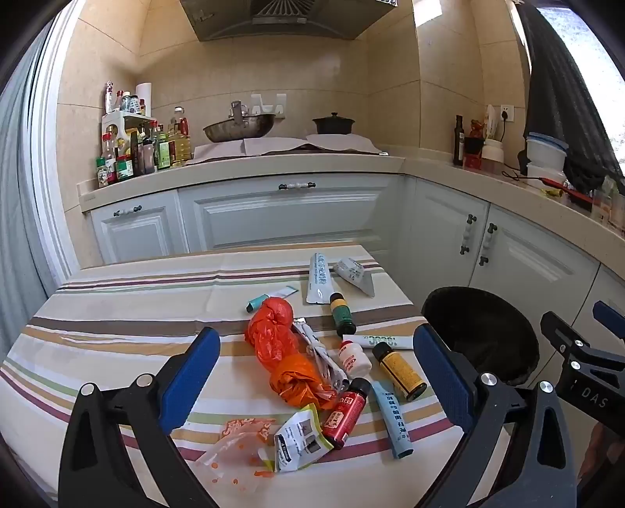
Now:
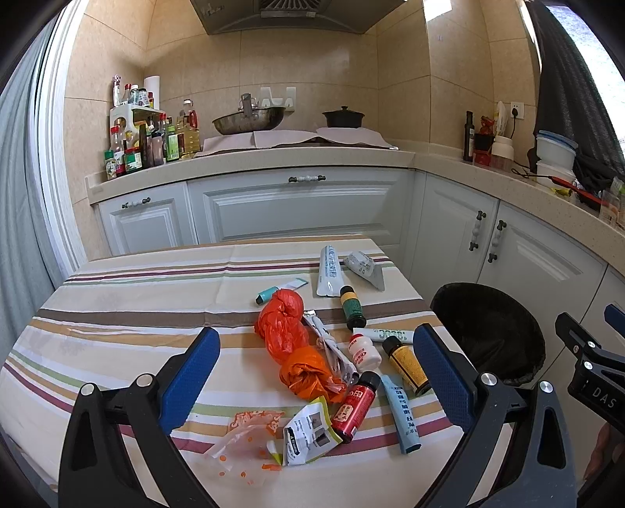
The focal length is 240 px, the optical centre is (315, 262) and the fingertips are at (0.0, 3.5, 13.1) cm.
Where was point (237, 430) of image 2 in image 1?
[228, 437]
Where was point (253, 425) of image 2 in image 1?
[244, 433]
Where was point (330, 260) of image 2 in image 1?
[320, 267]
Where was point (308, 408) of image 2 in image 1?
[298, 416]
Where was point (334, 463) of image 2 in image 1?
[326, 469]
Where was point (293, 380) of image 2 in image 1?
[283, 388]
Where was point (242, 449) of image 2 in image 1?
[234, 456]
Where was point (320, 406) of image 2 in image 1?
[310, 414]
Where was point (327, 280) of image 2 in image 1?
[317, 287]
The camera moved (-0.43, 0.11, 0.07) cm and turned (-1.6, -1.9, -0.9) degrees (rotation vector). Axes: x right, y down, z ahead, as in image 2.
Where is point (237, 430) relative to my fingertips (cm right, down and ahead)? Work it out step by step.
In image 1: (228, 437)
Lens distortion: too large to triangulate
Depth ≈ 13.8 cm
Right of the camera ≈ -5.8 cm
Down from the camera ≈ 12.4 cm
Offset = (right, down, depth) - fingertips = (-5.8, 12.4, 13.8) - (0.0, 3.5, 13.1) = (-5.8, 8.9, 0.7) cm
Would closing now pinch that exact spot? no
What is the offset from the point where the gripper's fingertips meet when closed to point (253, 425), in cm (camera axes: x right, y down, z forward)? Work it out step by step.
In image 1: (244, 433)
Lens distortion: too large to triangulate
Depth ≈ 14.6 cm
Right of the camera ≈ -4.7 cm
Down from the camera ≈ 12.3 cm
Offset = (right, down, depth) - fingertips = (-4.7, 12.3, 14.6) - (0.0, 3.5, 13.1) = (-4.7, 8.8, 1.5) cm
Would closing now pinch that exact spot? no
